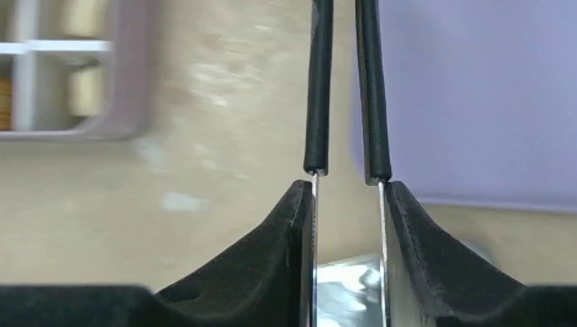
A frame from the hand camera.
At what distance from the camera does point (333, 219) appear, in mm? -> 313
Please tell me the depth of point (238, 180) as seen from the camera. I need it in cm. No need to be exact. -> 32
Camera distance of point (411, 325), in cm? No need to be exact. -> 8
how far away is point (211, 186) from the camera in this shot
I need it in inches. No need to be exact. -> 13
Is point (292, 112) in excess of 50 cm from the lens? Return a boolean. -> False
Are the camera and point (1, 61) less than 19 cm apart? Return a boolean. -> False
